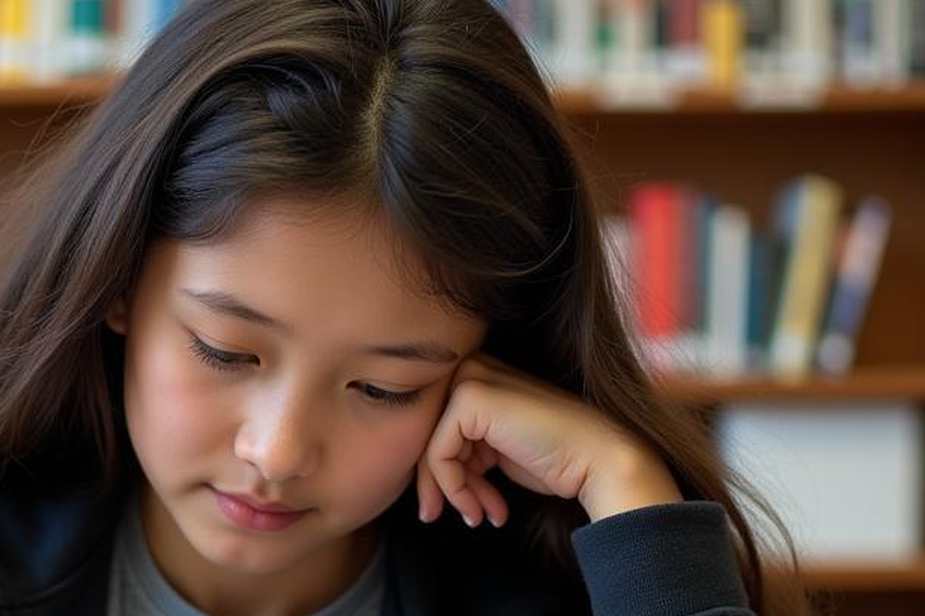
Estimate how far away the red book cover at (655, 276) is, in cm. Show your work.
Opposite edges: (660, 185), (660, 369)
True span ≈ 27.9 cm
Span in the image = 369 - 185 = 184 px
Focal length ≈ 1830 px
Depth = focal length × true span / span in the image = 1830 × 27.9 / 184 = 277.5 cm
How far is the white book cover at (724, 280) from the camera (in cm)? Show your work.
Opposite edges: (730, 205), (725, 375)
True span ≈ 25.9 cm
Span in the image = √((730 - 725)² + (375 - 205)²) = 170 px
Depth = focal length × true span / span in the image = 1830 × 25.9 / 170 = 278.8 cm
